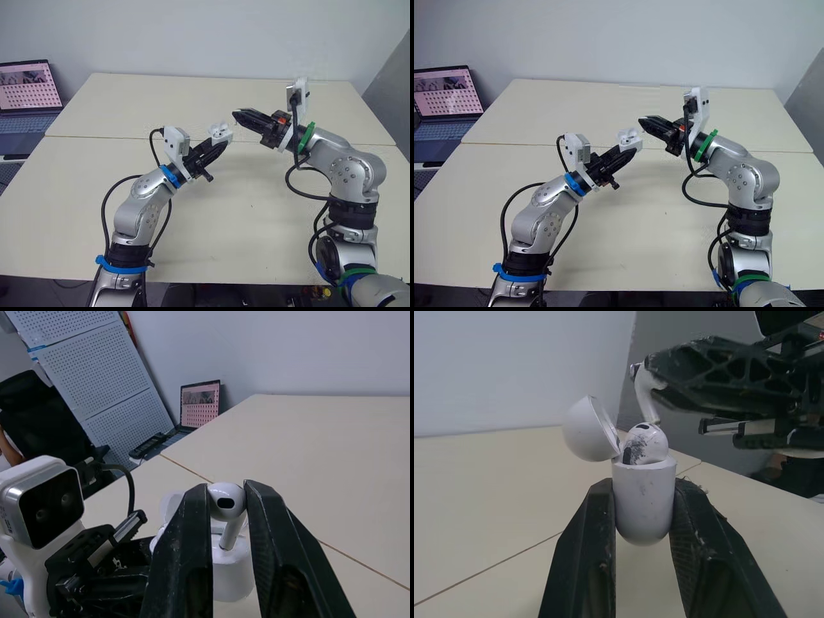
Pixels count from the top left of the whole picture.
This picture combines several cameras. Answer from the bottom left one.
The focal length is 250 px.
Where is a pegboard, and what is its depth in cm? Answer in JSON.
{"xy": [90, 381], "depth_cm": 124.1}
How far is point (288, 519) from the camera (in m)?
0.071
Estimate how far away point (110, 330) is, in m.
1.230
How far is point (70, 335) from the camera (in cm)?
115.8
